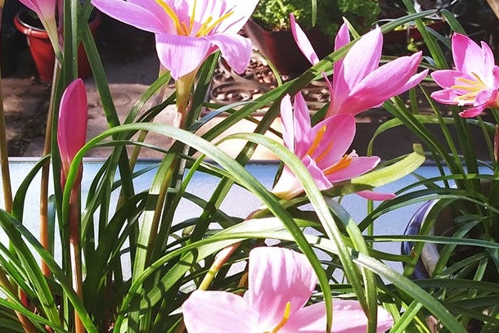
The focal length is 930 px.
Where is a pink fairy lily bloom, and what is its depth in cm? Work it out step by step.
Location: (189, 15)
Edge pixels: (92, 1), (243, 26)
Apparent size = √((243 − 92)² + (26 − 1)²) = 153 px
Physical size ≈ 8.3 cm
Distance = focal length × physical size ÷ apparent size = 930 × 8.3 ÷ 153 = 50.5 cm
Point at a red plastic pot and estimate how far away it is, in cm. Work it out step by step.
Location: (47, 46)
Edge pixels: (16, 26), (92, 71)
Apparent size = √((92 − 16)² + (71 − 26)²) = 88 px
Physical size ≈ 13.8 cm
Distance = focal length × physical size ÷ apparent size = 930 × 13.8 ÷ 88 = 145.8 cm
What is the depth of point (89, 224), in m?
0.531
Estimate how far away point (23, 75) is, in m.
1.528
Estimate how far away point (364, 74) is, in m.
0.498
